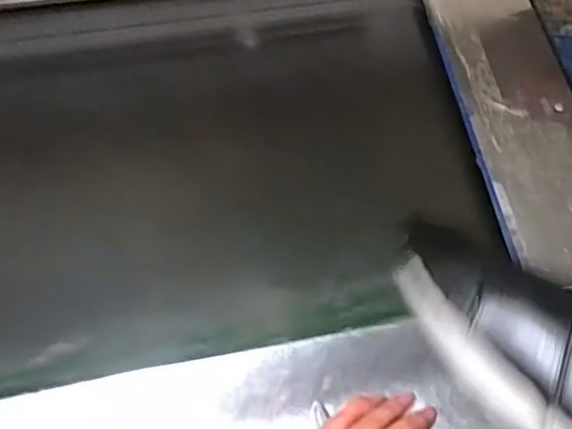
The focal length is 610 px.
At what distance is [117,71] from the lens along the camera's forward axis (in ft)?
2.715

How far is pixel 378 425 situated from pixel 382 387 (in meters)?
0.048

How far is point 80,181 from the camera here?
0.776 m

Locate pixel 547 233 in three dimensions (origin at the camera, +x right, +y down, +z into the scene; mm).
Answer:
(264, 20, 572)

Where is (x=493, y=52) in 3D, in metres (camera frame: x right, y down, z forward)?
(0.252, -0.196, 0.696)

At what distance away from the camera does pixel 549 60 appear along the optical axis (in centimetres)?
69.0

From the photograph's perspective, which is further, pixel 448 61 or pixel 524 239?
pixel 448 61

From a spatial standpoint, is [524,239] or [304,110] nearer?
[524,239]

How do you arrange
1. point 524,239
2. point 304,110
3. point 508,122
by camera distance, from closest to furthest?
point 524,239
point 508,122
point 304,110

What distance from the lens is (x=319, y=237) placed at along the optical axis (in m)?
0.708

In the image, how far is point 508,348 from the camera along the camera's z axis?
32.6 centimetres

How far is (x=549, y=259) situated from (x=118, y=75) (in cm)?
58.1

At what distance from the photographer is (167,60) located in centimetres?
85.4

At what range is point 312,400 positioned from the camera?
20.57 inches

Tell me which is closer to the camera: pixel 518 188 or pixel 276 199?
pixel 518 188

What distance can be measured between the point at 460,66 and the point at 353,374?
0.385m

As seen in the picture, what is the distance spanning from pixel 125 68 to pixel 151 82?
0.037 meters

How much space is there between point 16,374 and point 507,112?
1.800ft

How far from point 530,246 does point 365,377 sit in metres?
0.211

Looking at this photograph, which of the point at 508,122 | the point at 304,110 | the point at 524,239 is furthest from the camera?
the point at 304,110

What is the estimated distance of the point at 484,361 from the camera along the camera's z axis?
334 millimetres

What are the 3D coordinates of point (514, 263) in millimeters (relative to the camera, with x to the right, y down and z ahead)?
(230, 49, 575)

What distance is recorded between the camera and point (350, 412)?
0.494 metres
